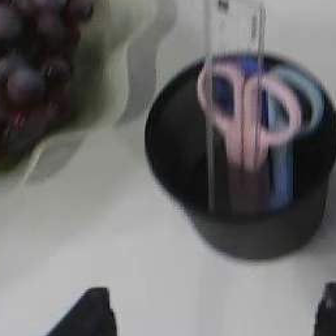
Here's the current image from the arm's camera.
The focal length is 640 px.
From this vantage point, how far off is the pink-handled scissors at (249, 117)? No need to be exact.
0.28 metres
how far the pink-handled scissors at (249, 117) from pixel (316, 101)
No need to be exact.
0.03 metres
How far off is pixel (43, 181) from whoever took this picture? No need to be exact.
0.39 metres
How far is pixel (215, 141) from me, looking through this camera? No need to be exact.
0.31 metres
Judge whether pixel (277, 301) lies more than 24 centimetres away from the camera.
Yes
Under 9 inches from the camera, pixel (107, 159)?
No
